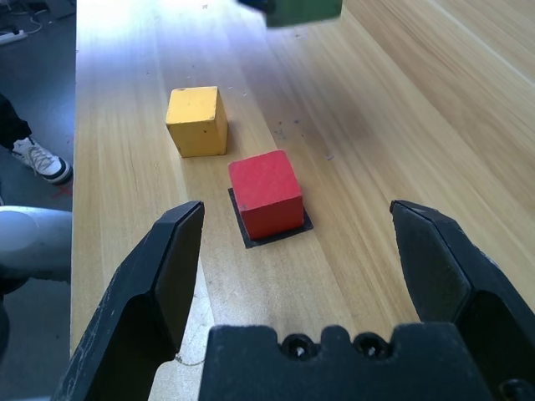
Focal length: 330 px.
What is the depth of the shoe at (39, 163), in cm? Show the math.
Actual size ≈ 10.4 cm
Opposite edges: (34, 172), (48, 151)
Size in pixels = √((48 − 34)² + (172 − 151)²) = 25 px
Depth = focal length × actual size / size in pixels = 330 × 10.4 / 25 = 137.3 cm
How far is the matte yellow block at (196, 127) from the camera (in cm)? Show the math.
Actual size ≈ 5.6 cm
Opposite edges: (194, 87), (198, 156)
Size in pixels = √((198 − 194)² + (156 − 87)²) = 69 px
Depth = focal length × actual size / size in pixels = 330 × 5.6 / 69 = 26.8 cm
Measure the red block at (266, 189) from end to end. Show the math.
Actual size ≈ 5.5 cm
Opposite edges: (257, 156), (278, 232)
Size in pixels = √((278 − 257)² + (232 − 156)²) = 79 px
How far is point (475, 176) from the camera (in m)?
0.242
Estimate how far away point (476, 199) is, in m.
0.232
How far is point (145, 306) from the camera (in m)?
0.078
